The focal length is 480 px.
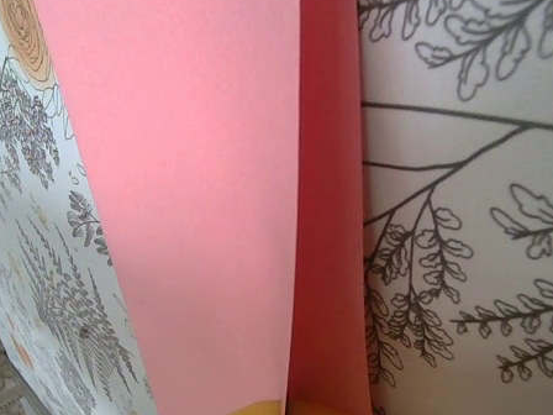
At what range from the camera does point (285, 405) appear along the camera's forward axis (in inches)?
3.10

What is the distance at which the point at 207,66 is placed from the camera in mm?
80

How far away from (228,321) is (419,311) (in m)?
0.050

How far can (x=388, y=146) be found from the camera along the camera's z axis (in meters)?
0.061

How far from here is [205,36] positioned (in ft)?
0.256

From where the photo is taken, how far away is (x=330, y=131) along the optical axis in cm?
6.3

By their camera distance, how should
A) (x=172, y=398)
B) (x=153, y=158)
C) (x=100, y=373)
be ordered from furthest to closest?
(x=100, y=373)
(x=172, y=398)
(x=153, y=158)

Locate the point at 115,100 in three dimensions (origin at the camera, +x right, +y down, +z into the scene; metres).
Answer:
(-0.035, -0.023, 0.108)

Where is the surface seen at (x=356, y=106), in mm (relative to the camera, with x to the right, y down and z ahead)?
(10, -13, 61)

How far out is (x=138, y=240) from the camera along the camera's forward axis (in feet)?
0.409

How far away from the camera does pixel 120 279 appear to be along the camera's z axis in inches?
5.72

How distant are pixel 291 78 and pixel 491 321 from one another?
41mm

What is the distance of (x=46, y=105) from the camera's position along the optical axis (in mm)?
152

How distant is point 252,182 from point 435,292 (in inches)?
1.37

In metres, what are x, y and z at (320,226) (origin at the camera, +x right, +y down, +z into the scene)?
(0.006, 0.003, 0.069)

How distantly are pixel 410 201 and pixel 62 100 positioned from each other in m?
0.115

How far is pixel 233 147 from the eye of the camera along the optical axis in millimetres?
82

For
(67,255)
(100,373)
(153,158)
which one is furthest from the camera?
(100,373)

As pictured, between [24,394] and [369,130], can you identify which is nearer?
[369,130]

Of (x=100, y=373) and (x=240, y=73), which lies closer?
(x=240, y=73)

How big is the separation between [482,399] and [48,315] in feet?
0.899

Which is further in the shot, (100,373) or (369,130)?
(100,373)

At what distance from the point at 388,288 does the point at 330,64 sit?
3.2cm
